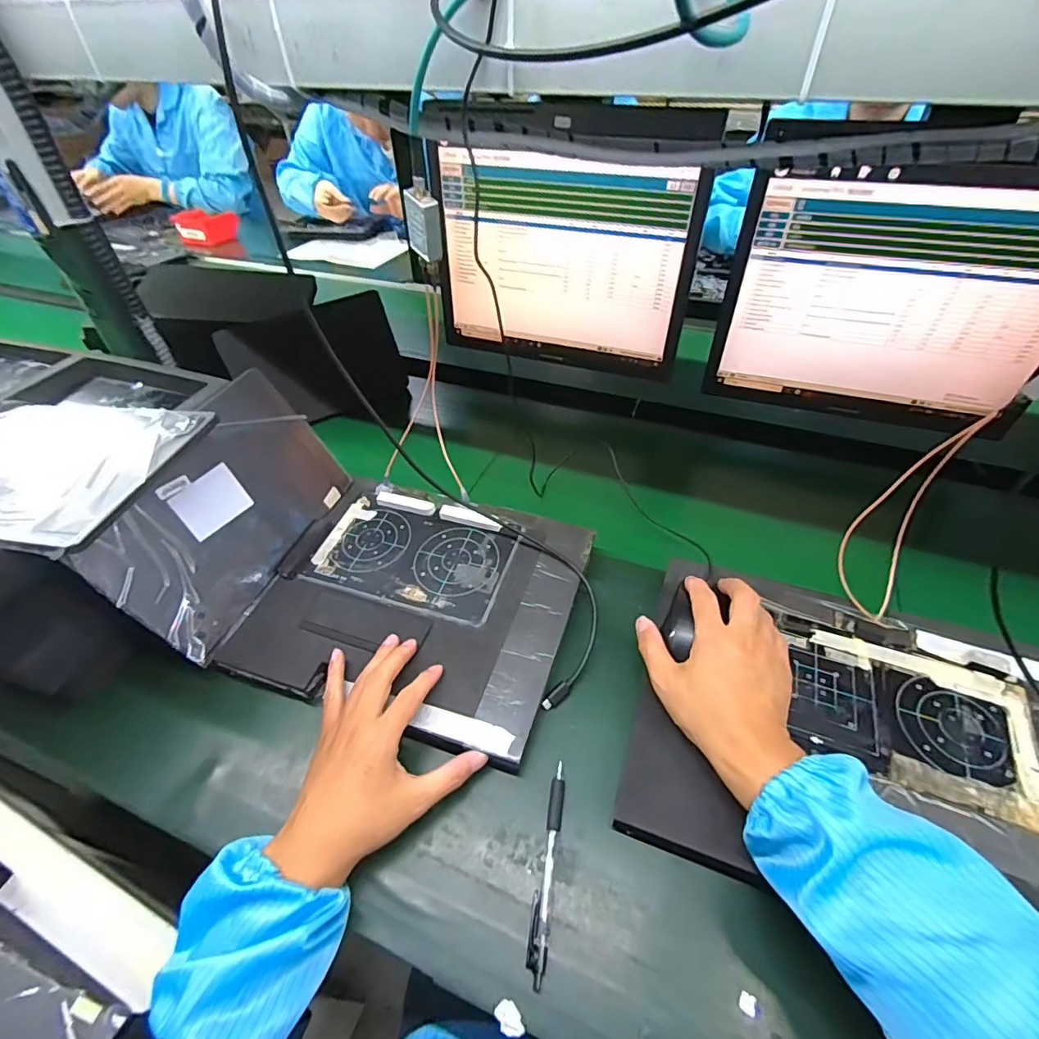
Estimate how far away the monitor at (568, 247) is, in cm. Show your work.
Edge pixels: (432, 177), (713, 177)
True size parallel to the image plane: about 39.8 cm
Size in the image = 713 - 432 = 281 px
Focal length: about 510 px
Depth = focal length * true size / size in the image = 510 * 39.8 / 281 = 72.2 cm
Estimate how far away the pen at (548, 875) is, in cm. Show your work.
Edge pixels: (558, 763), (535, 993)
True size parallel to the image plane: about 17.3 cm
Size in the image = sqrt((558 - 535)^2 + (993 - 763)^2) = 231 px
Depth = focal length * true size / size in the image = 510 * 17.3 / 231 = 38.2 cm
